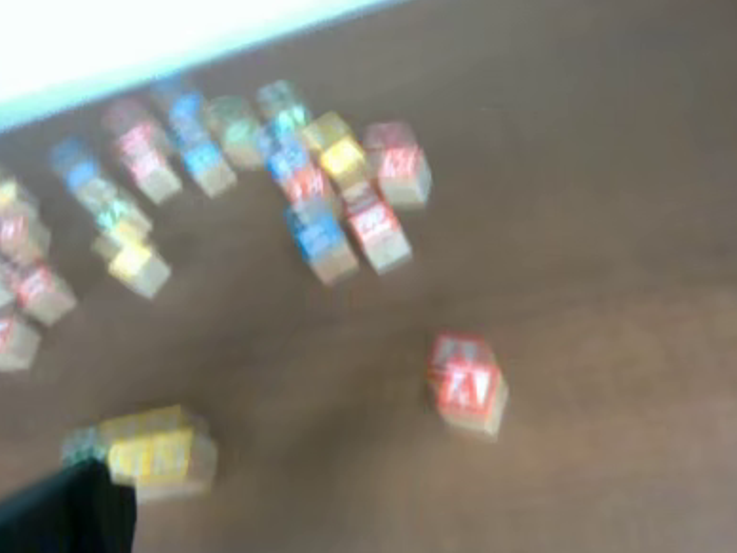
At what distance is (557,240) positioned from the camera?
1.335 feet

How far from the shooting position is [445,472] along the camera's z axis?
1.139 feet

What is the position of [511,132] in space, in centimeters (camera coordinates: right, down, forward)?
(11.5, -11.4, 47.9)

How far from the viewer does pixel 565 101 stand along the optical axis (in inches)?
18.82

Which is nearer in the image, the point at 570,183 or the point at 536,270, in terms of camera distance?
the point at 536,270

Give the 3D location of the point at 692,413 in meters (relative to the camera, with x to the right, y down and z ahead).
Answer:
(0.173, 0.073, 0.315)

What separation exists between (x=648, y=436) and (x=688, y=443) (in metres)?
0.020

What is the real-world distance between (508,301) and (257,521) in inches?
8.01

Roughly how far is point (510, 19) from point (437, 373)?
37.5 centimetres

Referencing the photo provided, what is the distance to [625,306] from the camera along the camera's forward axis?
36.3 centimetres

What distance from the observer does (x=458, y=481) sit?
0.341 m

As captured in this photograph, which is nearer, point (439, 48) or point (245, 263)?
point (245, 263)

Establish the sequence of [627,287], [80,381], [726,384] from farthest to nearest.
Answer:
[80,381]
[627,287]
[726,384]

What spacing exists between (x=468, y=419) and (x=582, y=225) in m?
0.158

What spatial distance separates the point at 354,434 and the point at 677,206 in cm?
25.5

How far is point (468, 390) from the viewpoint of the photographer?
13.29 inches

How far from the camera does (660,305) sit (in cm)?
35.6

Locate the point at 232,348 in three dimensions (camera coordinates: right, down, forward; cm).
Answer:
(-9.6, 5.2, 45.4)

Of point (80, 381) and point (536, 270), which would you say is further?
point (80, 381)

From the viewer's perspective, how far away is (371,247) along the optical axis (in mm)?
433

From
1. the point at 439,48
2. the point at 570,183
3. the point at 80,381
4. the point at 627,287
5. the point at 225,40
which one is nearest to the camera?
the point at 627,287

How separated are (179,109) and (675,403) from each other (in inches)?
19.85

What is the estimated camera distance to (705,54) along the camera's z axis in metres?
0.454
